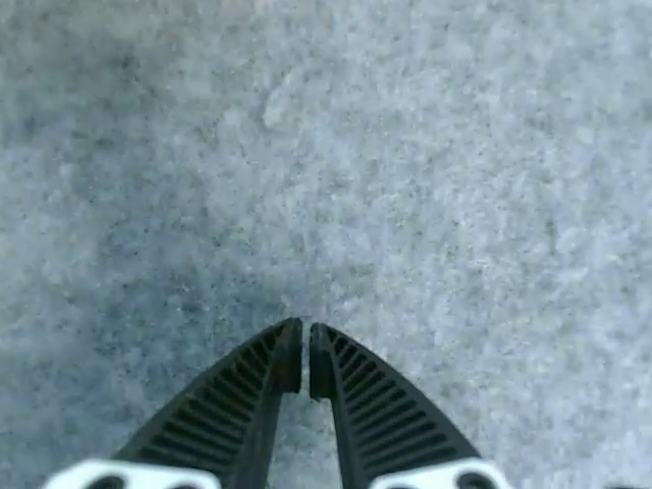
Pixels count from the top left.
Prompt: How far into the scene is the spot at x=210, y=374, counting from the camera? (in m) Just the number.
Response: 0.099

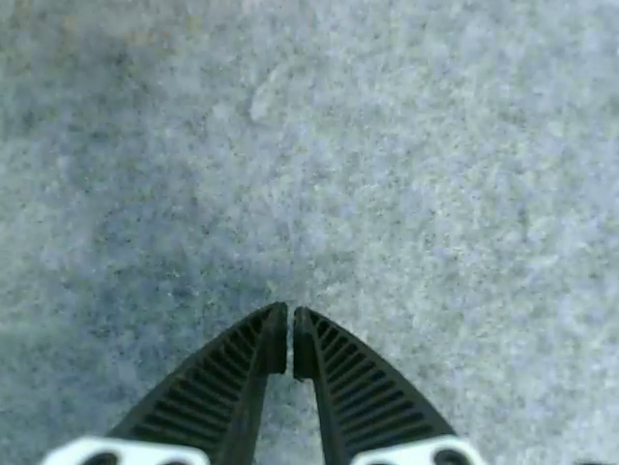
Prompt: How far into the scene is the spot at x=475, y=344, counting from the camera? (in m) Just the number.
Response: 0.132

